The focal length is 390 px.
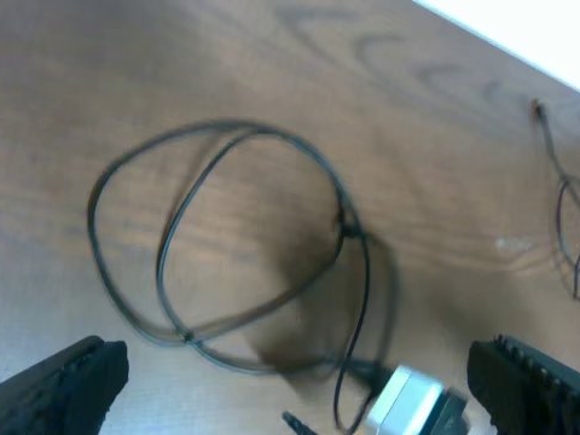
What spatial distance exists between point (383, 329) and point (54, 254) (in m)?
0.316

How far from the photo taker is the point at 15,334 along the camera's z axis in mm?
260

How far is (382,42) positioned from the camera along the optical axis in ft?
1.514

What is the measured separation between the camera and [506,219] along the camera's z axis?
552mm

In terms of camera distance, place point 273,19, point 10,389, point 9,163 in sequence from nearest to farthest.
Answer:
point 10,389, point 9,163, point 273,19

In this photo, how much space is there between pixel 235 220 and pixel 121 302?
0.111 m

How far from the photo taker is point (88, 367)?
83 mm

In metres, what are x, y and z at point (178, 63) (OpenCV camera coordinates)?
(-0.095, -0.131, 0.335)

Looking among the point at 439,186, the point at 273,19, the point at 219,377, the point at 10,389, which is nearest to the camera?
the point at 10,389

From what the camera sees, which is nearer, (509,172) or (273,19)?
(273,19)

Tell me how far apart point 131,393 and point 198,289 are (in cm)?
9.0

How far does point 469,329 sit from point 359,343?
179 mm

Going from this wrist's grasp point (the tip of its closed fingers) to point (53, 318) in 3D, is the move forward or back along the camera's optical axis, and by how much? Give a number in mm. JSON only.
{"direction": "forward", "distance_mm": 177}

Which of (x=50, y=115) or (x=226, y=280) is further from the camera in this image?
(x=226, y=280)

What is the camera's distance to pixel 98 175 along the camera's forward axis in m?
0.295

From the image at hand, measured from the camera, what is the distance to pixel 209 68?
34.8 cm

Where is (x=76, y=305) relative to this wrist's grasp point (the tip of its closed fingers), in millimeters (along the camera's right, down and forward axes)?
(-152, 28, 185)

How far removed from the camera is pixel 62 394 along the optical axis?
0.244 feet

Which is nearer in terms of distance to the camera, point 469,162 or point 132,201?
point 132,201

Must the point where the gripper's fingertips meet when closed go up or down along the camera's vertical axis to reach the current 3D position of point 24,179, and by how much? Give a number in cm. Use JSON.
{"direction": "up", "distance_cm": 6.0}

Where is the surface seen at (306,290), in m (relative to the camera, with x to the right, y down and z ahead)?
(0.016, 0.070, 0.376)

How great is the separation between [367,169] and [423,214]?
9.7 centimetres

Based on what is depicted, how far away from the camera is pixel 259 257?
0.355 m

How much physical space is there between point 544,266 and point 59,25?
67.3 cm

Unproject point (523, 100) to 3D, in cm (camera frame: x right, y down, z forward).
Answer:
(37.2, -18.5, 61.0)

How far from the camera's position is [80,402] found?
8.1 cm

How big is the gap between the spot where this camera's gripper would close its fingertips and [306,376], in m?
0.296
